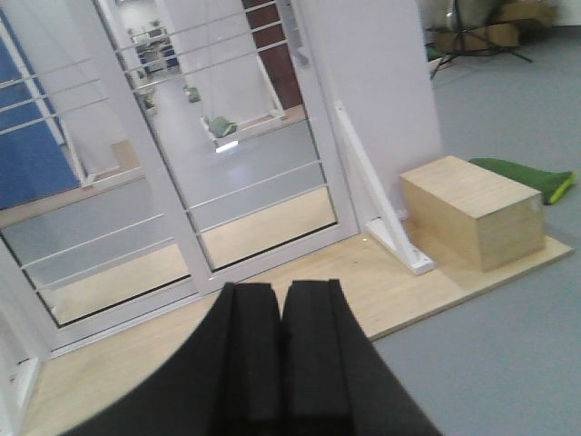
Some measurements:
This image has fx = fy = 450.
> Along the viewing direction, how far away is the white wall panel @ [363, 91]?
1.70 metres from the camera.
> Please tell me the depth of the spot at [386, 217] as seen from the camera.
Looks like 1.59 metres.
> What distance separates the spot at [283, 188] from the camera?
It's roughly 1.72 metres from the lens.
> Determine whether the spot at [496, 414] is positioned farther from the camera than the spot at [440, 312]. Answer yes or no.
no
> From the camera's point of view, how much farther is the spot at [339, 99] than the spot at [122, 60]?
0.24 metres, approximately.
> For this image, determine the depth of the spot at [86, 182].
1.56 metres.
